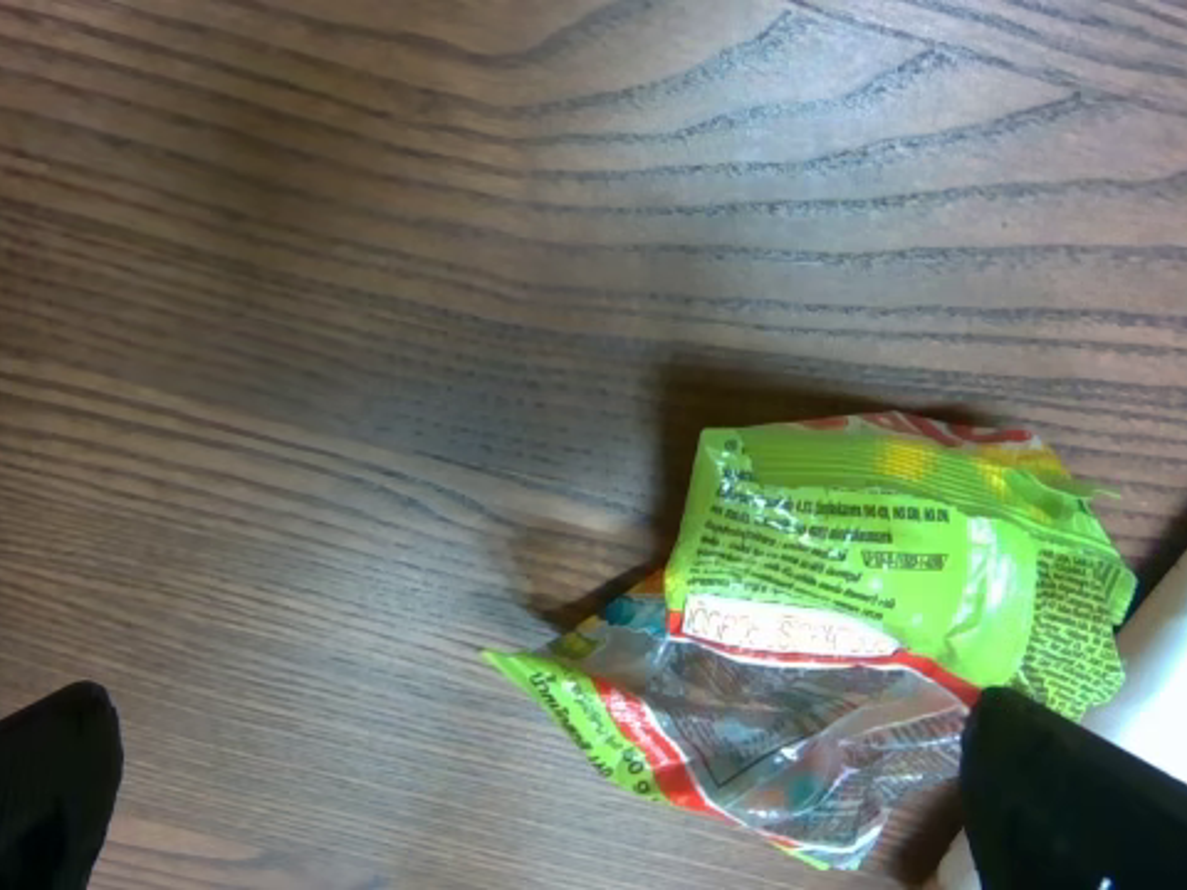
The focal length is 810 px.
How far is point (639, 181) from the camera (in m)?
0.184
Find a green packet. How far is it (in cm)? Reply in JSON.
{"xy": [898, 577], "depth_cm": 16.0}
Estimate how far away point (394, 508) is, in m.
0.223
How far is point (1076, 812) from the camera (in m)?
0.071
